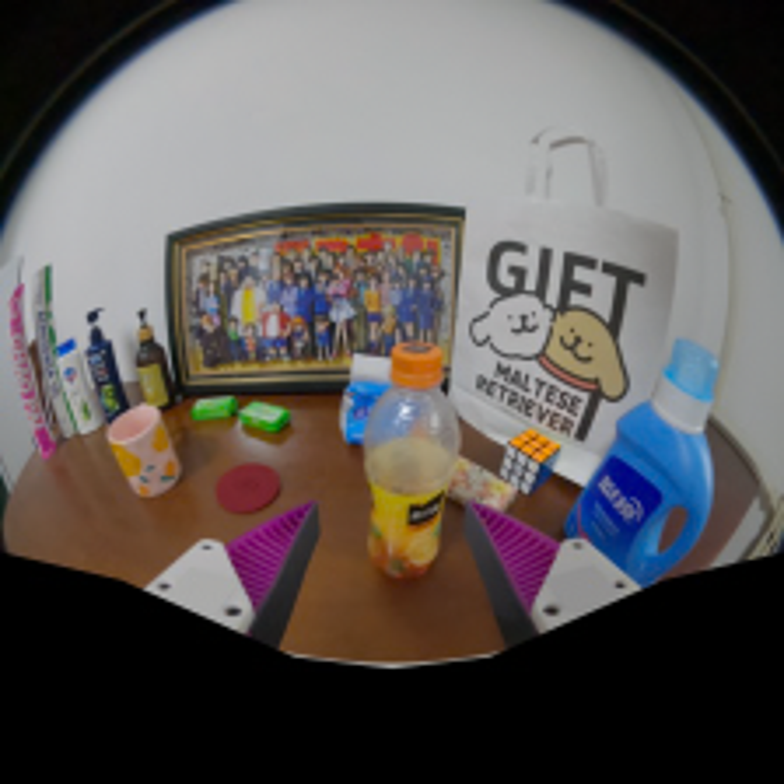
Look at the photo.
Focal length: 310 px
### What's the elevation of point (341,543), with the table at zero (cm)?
0.0 cm

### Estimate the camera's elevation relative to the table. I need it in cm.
26.8 cm

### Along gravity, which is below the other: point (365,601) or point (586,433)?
point (365,601)

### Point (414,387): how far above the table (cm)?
18.9 cm

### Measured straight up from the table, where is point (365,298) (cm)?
17.8 cm

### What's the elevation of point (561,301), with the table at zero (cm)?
22.7 cm

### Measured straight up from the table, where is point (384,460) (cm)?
14.5 cm

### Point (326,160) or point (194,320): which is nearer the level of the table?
point (194,320)

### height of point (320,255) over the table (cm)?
26.0 cm

